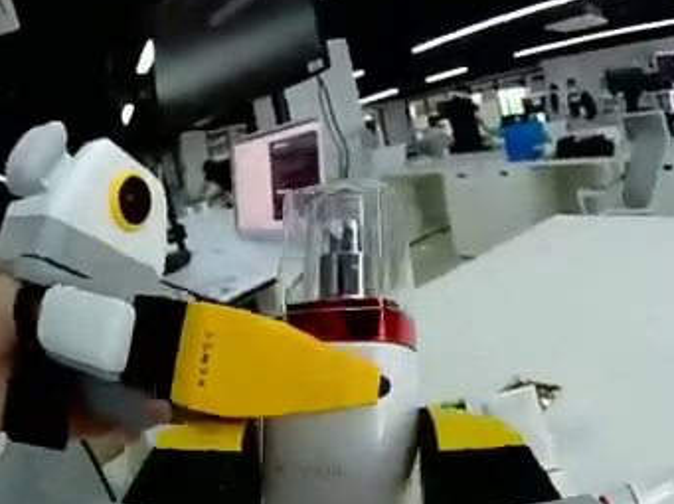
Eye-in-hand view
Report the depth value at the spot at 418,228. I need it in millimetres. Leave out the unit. 4044
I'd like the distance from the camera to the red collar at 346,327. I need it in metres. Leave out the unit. 0.102
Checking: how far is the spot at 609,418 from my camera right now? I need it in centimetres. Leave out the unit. 33.6
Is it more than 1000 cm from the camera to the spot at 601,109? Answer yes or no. no
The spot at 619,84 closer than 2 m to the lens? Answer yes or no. no
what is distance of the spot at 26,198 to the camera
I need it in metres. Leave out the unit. 0.153
